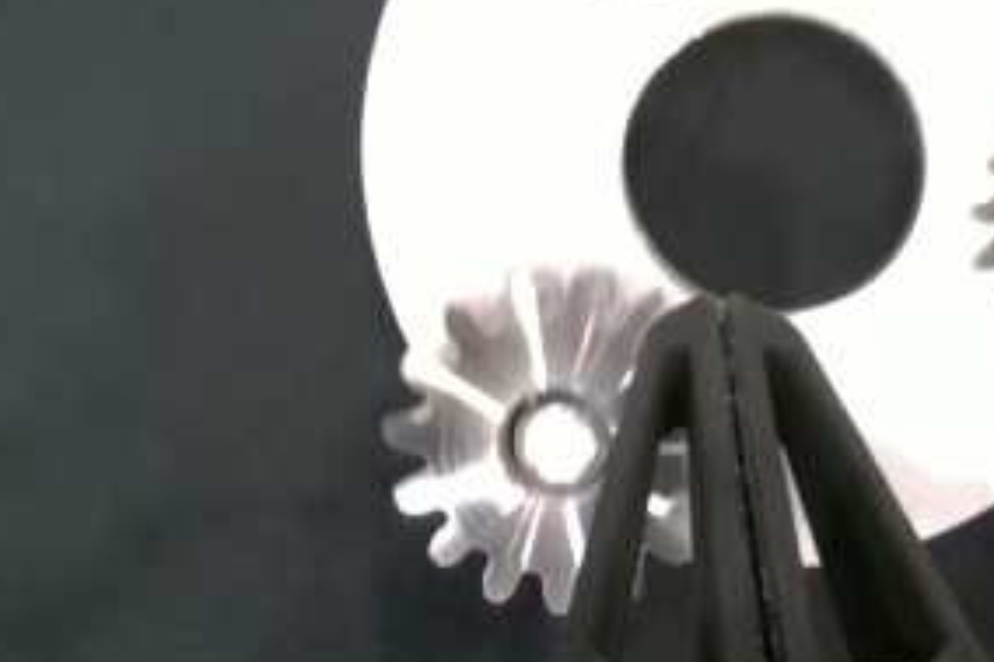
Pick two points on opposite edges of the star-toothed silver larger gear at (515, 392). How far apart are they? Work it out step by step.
Real size ≈ 4.8 cm
Edges: (461, 557), (556, 271)
Size in the image = √((556 - 461)² + (557 - 271)²) = 301 px
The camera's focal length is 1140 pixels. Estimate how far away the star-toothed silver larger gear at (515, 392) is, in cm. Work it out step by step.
Distance from the camera = focal length · real size / size in the image = 1140 · 4.8 / 301 = 18.2 cm
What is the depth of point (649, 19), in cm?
18.6
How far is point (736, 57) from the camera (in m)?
0.191
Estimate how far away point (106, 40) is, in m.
0.200
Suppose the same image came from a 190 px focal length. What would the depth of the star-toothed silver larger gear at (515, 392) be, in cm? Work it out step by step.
Distance from the camera = focal length · real size / size in the image = 190 · 4.8 / 301 = 3.0 cm
